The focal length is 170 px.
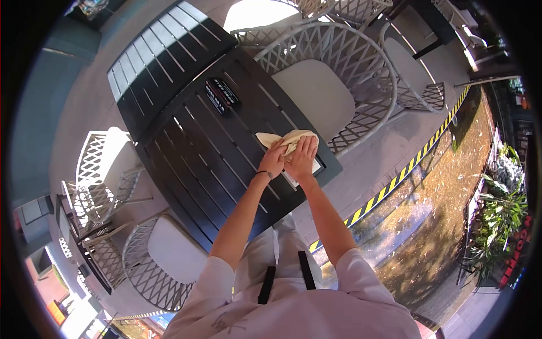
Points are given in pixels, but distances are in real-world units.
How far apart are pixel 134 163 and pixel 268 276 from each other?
3.903 feet

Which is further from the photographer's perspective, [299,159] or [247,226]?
[299,159]

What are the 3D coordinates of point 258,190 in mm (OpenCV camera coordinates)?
(-44, 44, 454)

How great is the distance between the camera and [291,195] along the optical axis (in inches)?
26.04

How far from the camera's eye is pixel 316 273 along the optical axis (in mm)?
573

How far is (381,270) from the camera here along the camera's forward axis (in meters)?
1.61

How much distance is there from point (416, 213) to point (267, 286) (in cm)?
202.3

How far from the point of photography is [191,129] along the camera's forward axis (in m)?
0.61

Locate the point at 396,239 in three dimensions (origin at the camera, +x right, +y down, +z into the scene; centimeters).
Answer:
(143.8, 77.5, 156.5)

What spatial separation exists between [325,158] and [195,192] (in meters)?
0.52

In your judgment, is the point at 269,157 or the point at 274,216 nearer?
the point at 269,157

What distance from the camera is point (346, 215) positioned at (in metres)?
1.39

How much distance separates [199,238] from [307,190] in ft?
1.77

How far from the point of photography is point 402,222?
153.9 cm

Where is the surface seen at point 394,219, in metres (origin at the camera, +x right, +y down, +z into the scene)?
(1.348, 0.505, 1.562)

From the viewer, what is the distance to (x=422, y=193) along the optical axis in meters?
1.51

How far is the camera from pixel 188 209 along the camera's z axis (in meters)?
0.65

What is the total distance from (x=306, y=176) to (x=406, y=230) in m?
1.91

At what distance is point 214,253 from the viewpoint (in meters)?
0.32

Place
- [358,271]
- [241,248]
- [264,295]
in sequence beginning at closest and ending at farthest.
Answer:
[358,271] → [241,248] → [264,295]

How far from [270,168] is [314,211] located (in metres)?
0.17

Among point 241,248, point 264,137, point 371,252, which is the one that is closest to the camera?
point 241,248
